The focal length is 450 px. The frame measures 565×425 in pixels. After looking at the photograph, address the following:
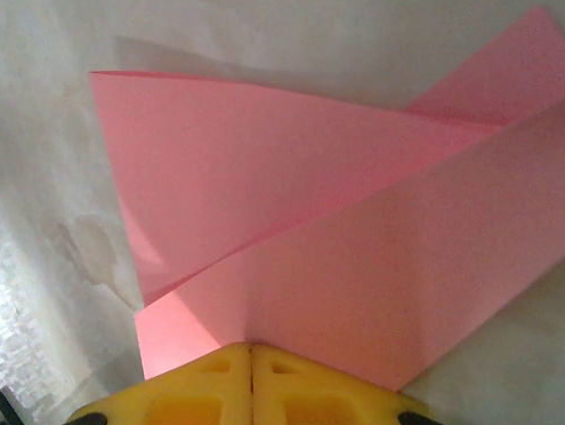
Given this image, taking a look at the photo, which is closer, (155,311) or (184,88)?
(184,88)

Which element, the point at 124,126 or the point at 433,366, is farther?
the point at 124,126

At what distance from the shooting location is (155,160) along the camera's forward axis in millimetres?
89

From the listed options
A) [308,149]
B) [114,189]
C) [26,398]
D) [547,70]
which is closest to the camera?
[547,70]

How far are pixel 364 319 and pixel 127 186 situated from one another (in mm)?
61

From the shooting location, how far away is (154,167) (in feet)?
0.29

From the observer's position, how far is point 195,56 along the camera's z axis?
74mm

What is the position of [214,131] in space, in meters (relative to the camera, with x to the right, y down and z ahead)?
(-0.012, -0.014, 0.075)

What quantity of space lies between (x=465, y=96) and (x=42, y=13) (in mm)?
104

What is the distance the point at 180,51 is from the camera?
0.250 ft

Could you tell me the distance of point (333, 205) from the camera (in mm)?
64

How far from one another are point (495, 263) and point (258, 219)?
0.04 metres

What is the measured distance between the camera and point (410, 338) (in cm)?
6.5

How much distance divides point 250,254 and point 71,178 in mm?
77

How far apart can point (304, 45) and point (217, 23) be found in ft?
0.06

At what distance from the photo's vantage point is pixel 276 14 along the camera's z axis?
60mm

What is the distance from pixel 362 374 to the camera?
0.243ft

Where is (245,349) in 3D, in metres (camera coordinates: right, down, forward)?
(-0.007, 0.026, 0.086)

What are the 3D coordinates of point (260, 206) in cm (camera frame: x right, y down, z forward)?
(-0.4, -0.1, 7.4)

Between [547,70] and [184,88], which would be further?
[184,88]

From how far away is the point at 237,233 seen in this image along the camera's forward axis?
8.0 cm

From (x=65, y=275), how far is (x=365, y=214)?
0.14 meters

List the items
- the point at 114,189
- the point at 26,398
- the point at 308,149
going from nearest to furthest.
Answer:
the point at 308,149 < the point at 114,189 < the point at 26,398
